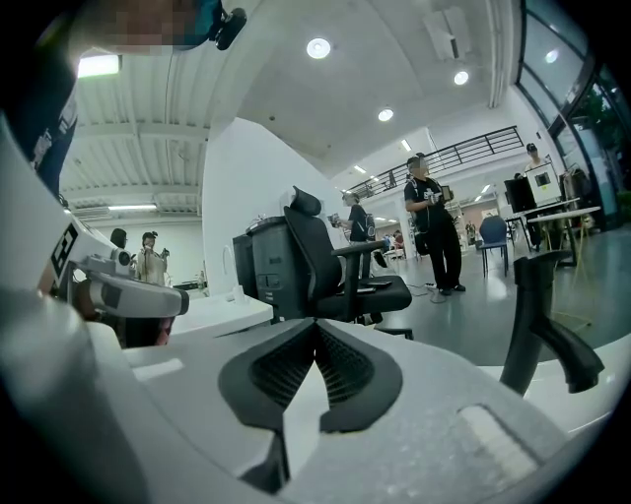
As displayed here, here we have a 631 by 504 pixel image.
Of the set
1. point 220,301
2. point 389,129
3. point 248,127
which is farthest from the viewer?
point 389,129

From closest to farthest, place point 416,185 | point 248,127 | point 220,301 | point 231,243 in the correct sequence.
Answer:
point 220,301, point 231,243, point 416,185, point 248,127

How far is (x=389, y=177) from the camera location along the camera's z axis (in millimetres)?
4836

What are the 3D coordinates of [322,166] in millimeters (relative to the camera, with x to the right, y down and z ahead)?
(333, -3653, 6146)

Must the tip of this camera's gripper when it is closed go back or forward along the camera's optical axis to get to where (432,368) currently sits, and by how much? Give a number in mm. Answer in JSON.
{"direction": "back", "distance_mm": 65}

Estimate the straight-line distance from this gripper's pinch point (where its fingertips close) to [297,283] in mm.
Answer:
938

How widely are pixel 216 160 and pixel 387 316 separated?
7.133 feet

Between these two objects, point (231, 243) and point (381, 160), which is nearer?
point (231, 243)

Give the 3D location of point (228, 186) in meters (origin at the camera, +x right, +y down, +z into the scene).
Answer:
(-0.801, -0.573, 1.201)

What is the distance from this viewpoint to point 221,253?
1.108 metres

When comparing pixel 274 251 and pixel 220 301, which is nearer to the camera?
pixel 220 301

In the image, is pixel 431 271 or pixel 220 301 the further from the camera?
pixel 431 271

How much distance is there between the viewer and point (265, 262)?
44.25 inches

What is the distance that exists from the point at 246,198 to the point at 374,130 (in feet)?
16.839

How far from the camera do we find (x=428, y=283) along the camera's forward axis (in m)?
1.708

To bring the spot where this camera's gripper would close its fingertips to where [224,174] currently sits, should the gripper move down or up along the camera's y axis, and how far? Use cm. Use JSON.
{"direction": "up", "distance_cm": 74.5}

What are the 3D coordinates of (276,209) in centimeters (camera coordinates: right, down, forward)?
(-65.2, -66.7, 241.8)

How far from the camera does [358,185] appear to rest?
5.721 m

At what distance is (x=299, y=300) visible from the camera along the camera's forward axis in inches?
39.38

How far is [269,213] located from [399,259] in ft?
14.293

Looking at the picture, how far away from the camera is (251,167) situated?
7.167ft

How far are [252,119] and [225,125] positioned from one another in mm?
3774

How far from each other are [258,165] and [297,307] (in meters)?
2.393

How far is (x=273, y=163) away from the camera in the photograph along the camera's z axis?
2.500 meters

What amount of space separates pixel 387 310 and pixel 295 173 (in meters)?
2.927

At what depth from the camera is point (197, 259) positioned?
10.626 feet

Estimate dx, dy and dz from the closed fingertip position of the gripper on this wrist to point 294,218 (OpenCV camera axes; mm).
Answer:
(-117, -233, 751)
